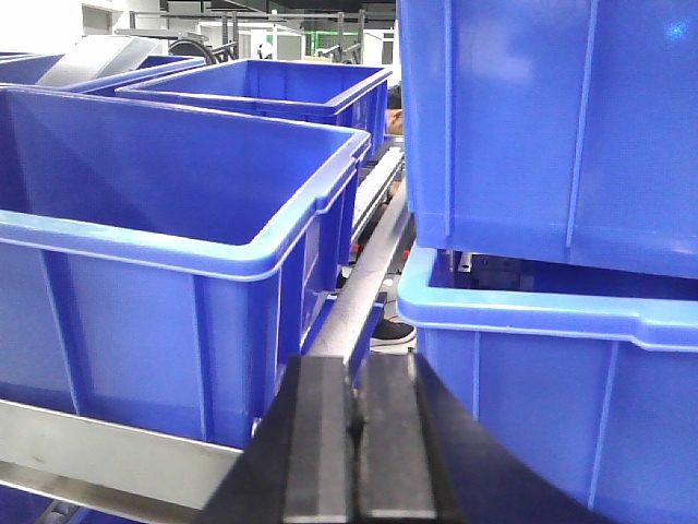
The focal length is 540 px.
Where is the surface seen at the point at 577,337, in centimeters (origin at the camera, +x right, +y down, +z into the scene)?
(12.3, 5.0, 29.0)

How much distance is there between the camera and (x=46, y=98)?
2.130 feet

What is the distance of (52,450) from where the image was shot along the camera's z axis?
41.2 centimetres

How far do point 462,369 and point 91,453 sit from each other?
0.29 metres

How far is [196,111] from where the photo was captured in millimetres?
610

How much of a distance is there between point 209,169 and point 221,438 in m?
0.34

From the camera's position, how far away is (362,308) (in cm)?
53.8

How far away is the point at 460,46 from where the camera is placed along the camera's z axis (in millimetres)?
302

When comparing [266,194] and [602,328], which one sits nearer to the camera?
[602,328]

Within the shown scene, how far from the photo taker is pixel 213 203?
648 mm

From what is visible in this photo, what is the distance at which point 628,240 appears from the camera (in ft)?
1.08

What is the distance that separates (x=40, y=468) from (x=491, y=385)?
35.4 cm

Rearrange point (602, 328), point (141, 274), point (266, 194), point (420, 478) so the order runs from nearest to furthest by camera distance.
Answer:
point (420, 478)
point (602, 328)
point (141, 274)
point (266, 194)

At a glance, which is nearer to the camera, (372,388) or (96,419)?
(372,388)

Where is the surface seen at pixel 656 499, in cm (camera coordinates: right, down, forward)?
(18.6, 15.4, 32.7)

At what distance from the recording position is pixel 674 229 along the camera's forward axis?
31.3 centimetres

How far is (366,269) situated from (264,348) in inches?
10.20

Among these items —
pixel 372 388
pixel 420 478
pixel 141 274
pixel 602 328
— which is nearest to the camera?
pixel 420 478

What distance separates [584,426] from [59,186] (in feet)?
2.14

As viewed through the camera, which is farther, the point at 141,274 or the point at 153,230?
the point at 153,230

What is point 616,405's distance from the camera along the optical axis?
31.0 centimetres

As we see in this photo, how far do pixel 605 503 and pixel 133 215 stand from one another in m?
0.59

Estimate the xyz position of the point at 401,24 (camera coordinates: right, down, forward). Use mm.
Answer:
(30, -123, 304)
